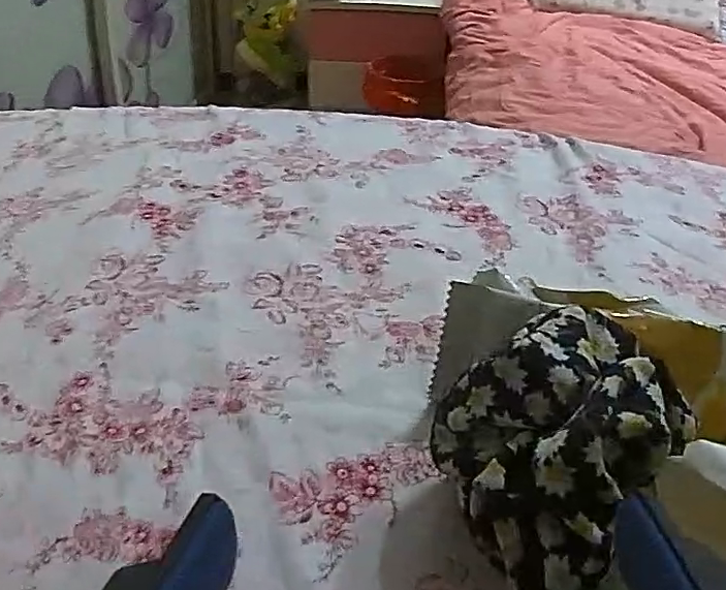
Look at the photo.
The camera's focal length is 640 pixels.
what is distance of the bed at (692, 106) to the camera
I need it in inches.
It's roughly 49.0in from the lens.
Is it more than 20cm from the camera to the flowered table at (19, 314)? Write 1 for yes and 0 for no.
1
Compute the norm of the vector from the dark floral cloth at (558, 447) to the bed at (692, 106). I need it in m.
Estimated: 1.383m.
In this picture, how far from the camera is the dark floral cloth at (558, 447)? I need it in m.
Somewhere near 0.135m.
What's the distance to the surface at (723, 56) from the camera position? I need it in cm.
The camera is 162.0cm from the surface at (723, 56).
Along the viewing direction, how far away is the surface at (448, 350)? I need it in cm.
Looks like 21.8cm.
